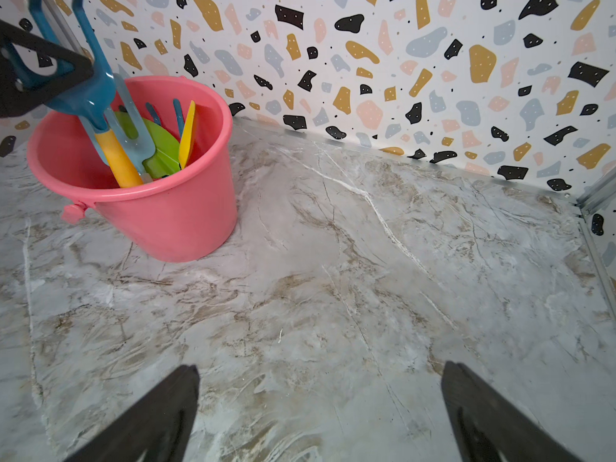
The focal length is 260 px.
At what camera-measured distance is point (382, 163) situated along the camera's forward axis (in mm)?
548

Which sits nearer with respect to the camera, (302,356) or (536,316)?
(302,356)

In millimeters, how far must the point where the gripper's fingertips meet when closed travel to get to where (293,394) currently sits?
270

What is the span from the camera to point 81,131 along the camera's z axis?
0.341m

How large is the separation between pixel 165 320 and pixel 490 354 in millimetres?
457

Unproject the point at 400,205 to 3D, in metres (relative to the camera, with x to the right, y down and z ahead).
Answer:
(0.179, -0.046, 0.489)

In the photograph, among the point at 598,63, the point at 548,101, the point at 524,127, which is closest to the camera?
the point at 598,63

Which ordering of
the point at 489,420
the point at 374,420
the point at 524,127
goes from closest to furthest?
1. the point at 489,420
2. the point at 374,420
3. the point at 524,127

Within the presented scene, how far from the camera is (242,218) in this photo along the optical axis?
470 millimetres

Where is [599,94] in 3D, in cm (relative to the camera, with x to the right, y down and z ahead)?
(47.5, -20.6, 39.1)

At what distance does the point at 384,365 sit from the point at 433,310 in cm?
11.1

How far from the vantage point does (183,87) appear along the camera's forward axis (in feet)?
1.249

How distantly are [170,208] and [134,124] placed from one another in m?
0.137

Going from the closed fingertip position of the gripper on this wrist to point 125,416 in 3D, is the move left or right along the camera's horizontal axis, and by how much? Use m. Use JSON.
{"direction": "left", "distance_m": 0.055}

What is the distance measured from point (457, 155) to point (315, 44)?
361mm

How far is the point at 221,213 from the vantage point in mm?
382

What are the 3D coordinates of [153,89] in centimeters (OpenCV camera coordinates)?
(-21.8, -18.8, 37.9)

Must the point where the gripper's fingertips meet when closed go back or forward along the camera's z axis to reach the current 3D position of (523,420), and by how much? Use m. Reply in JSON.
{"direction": "back", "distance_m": 0.031}

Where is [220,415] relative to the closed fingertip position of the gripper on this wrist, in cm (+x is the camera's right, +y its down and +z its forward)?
(-10.8, 15.3, 21.9)

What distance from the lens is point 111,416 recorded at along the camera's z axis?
12.42 inches

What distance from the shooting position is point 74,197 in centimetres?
26.5

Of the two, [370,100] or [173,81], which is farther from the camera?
[370,100]

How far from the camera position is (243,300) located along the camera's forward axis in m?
0.389

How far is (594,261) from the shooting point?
0.437 metres

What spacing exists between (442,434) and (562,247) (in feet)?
1.267

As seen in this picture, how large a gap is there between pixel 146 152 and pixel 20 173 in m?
0.354

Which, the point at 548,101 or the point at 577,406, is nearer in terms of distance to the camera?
the point at 577,406
